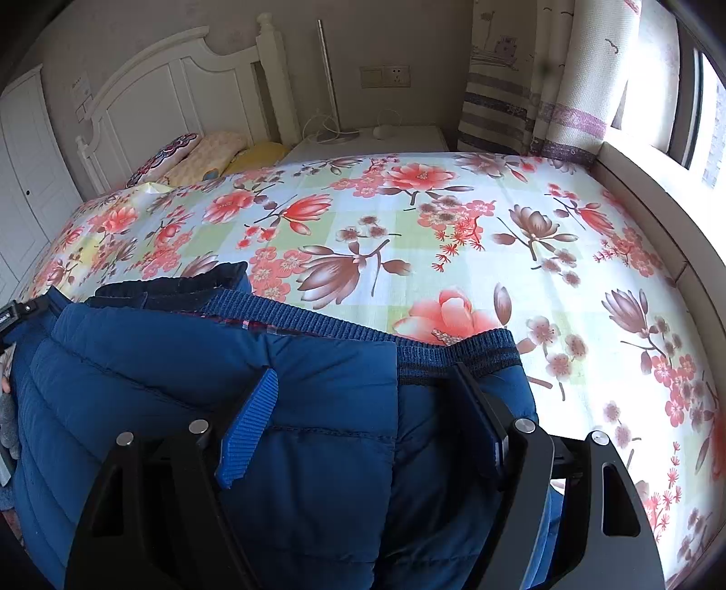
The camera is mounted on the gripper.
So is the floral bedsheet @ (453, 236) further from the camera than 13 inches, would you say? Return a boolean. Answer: false
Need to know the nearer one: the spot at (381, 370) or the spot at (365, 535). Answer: spot at (365, 535)
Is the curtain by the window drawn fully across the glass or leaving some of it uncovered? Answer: It leaves some of the window glass uncovered.
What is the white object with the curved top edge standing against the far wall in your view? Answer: It is the headboard of a bed.
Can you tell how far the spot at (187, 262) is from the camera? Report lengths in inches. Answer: 9.8
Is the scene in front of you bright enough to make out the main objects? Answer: Yes, the scene is lit well enough to see the main objects clearly.
